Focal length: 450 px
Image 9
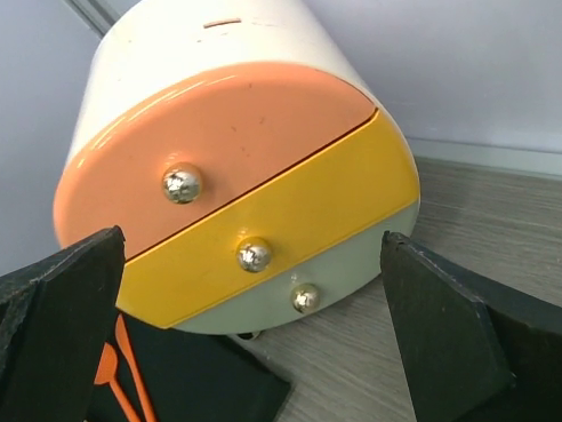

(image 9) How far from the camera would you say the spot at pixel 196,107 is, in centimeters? 22.1 cm
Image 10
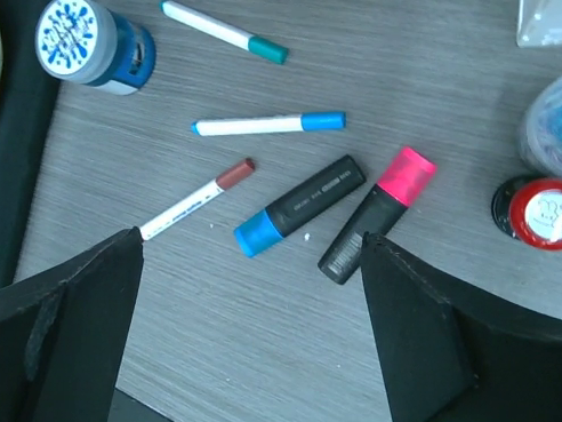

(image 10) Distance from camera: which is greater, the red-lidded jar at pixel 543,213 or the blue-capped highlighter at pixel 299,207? The blue-capped highlighter
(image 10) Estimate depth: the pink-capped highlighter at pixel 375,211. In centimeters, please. 30.6 cm
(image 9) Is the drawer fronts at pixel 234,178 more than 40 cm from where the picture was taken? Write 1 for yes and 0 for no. 0
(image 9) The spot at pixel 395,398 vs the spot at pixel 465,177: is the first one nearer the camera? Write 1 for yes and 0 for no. 1
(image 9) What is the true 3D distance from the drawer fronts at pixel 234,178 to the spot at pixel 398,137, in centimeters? 9.7 cm
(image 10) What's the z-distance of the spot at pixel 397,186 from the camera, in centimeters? 29.8 cm
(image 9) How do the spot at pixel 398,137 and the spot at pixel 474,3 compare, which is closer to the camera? The spot at pixel 398,137
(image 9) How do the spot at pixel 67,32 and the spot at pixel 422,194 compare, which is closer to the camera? The spot at pixel 422,194
